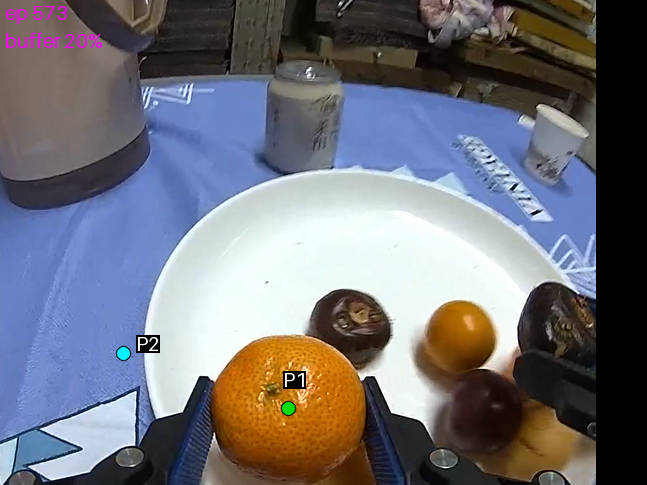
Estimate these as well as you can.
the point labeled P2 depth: 181 mm.
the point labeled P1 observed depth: 89 mm.
